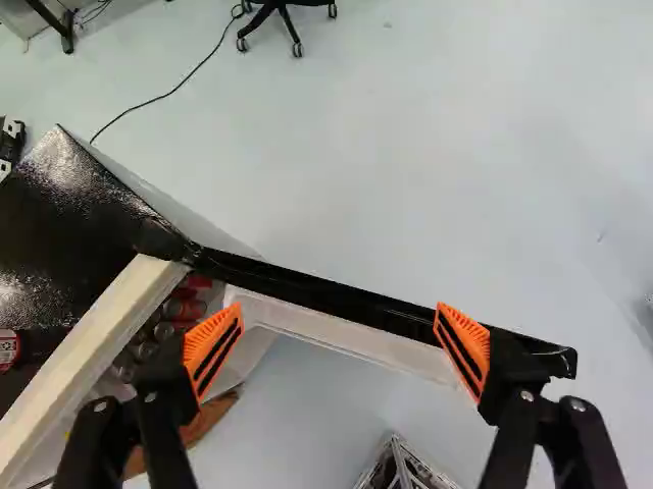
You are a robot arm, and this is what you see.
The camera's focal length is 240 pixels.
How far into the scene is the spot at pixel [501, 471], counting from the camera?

7.8 centimeters

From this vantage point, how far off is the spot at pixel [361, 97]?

136.5 centimeters

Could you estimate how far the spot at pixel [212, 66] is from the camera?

155.9 centimeters

